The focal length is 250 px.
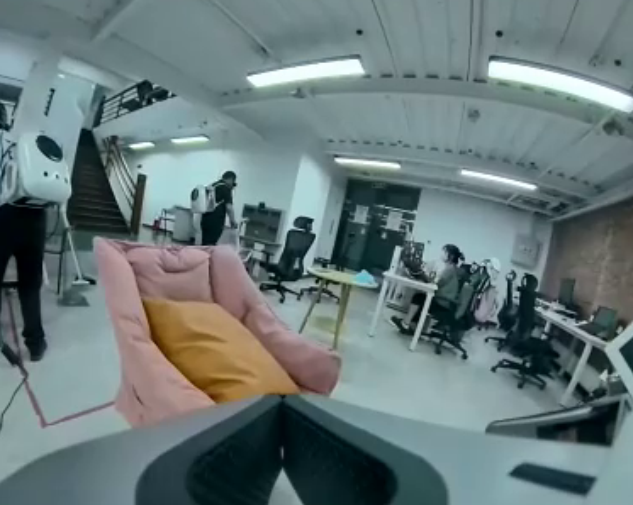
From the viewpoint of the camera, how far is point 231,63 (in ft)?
8.57

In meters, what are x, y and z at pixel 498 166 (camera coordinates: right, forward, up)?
(2.955, 3.765, 1.395)

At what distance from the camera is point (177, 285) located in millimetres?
790

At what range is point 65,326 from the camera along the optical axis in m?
1.25

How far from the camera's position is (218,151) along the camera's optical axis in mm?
4759

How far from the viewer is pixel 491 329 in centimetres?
446.3

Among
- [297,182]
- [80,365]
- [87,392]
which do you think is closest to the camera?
[87,392]

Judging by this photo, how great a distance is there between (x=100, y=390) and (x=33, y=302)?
63.5cm

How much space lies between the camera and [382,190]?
516.7 centimetres

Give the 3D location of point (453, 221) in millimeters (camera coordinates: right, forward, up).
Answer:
(2702, 4883, 631)

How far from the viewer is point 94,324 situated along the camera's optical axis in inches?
56.34

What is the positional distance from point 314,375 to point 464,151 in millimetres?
4401

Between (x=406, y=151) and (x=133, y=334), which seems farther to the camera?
(x=406, y=151)

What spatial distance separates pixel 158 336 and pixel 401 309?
3246 millimetres

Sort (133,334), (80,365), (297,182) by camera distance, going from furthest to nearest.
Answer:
(297,182)
(80,365)
(133,334)

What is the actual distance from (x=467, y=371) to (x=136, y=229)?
224.10 inches

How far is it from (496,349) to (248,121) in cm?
538.1

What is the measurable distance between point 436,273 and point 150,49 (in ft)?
13.60

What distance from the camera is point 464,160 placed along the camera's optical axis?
3.95 meters

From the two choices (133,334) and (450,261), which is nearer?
(133,334)

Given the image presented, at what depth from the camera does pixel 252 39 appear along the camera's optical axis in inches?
85.21

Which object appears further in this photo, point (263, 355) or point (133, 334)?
point (263, 355)

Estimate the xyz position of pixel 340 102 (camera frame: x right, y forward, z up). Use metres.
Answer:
(0.368, 3.291, 2.040)
